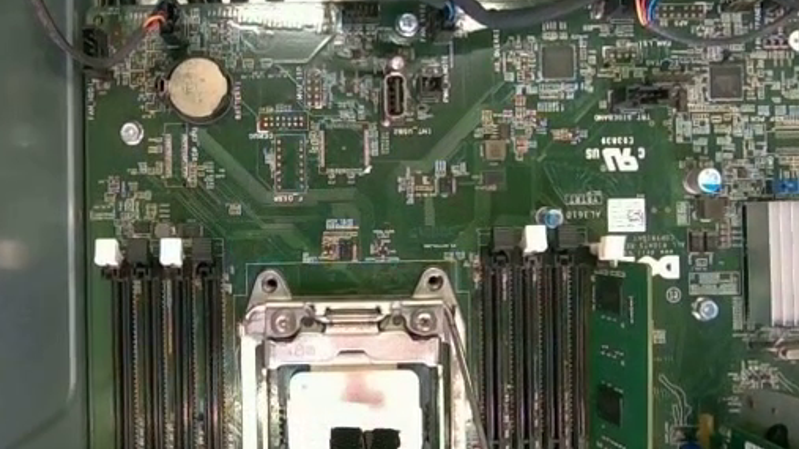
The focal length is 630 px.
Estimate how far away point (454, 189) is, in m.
0.212
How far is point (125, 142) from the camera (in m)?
0.213
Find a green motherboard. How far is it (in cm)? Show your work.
Location: (571, 167)
Edge pixels: (90, 272), (750, 286)
Span in the image = √((750 − 90)² + (286 − 272)²) = 660 px
True span ≈ 22.5 cm
Distance = focal length × true span / span in the image = 630 × 22.5 / 660 = 21.5 cm
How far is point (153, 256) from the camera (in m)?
0.200
